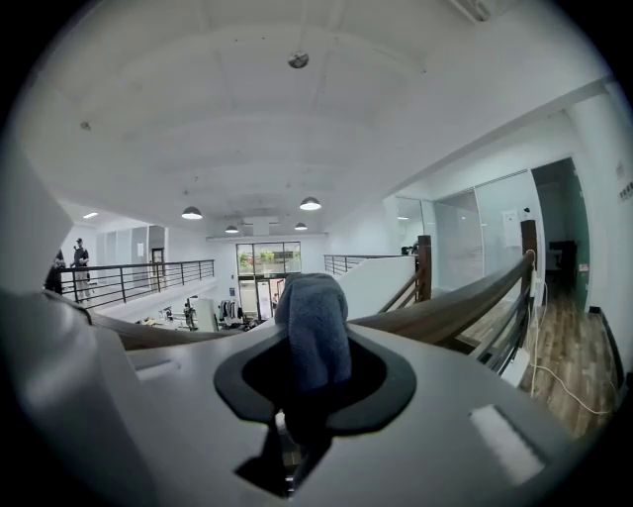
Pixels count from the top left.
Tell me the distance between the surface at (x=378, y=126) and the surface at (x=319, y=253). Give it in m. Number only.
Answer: 6.36
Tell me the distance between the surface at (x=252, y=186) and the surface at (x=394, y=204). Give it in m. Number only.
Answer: 4.07
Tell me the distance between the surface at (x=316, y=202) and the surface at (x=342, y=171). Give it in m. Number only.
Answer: 1.45
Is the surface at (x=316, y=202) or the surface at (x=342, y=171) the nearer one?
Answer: surface at (x=316, y=202)
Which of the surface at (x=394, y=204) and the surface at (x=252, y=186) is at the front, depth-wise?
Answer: surface at (x=394, y=204)
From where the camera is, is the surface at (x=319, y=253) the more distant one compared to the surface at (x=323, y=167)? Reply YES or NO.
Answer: YES.
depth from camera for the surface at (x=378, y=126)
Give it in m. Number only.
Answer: 2.24
